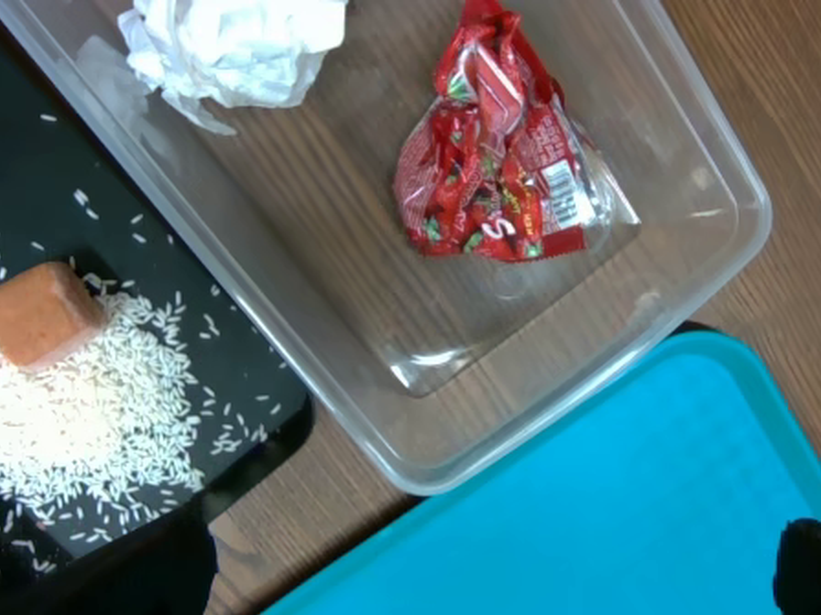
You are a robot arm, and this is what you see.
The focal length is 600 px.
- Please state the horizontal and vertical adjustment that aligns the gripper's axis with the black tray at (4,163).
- Left 227 mm; up 22 mm
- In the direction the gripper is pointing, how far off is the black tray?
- 207 mm
